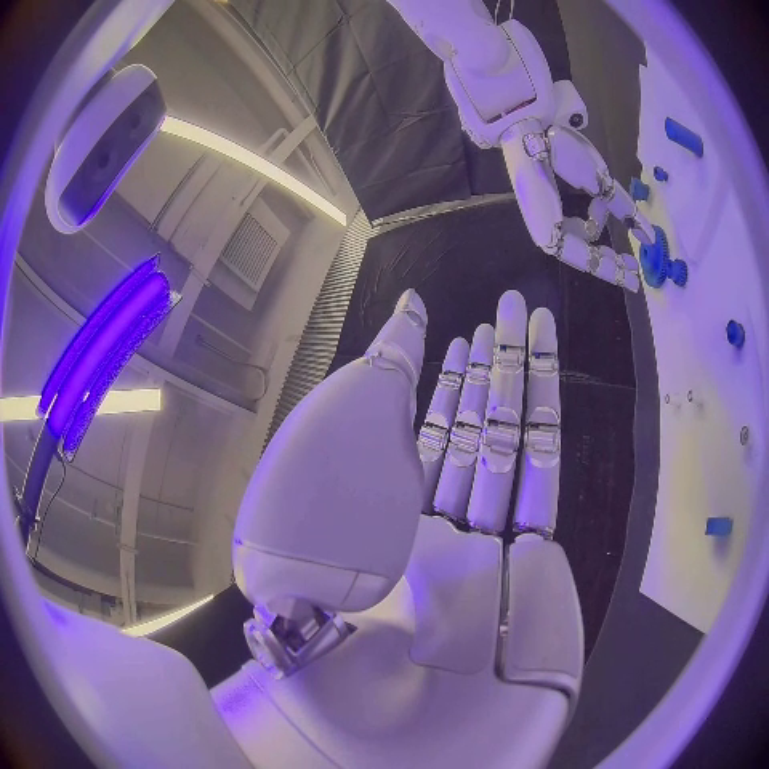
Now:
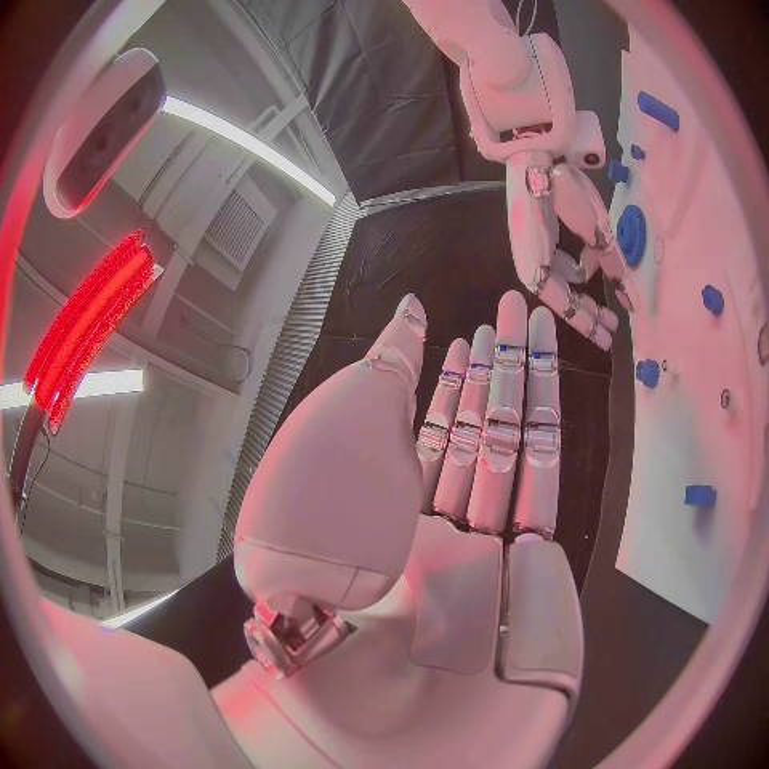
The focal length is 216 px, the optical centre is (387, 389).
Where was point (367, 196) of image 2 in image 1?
[379, 214]
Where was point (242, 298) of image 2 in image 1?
[258, 318]
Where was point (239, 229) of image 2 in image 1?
[253, 250]
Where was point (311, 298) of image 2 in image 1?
[326, 318]
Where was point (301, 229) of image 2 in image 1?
[315, 249]
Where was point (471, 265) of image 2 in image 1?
[486, 280]
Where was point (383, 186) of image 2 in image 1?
[394, 204]
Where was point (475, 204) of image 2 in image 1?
[486, 217]
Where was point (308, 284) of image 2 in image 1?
[322, 303]
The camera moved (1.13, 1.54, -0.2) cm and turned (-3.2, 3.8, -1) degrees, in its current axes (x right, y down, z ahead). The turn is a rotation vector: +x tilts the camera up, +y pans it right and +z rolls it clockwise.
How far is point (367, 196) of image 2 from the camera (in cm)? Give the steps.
Match in image 1: (379, 214)
Lens distortion: too large to triangulate
Depth ≈ 124.1 cm
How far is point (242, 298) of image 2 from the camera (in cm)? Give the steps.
Match in image 1: (258, 318)
Lens distortion: too large to triangulate
Depth ≈ 156.8 cm
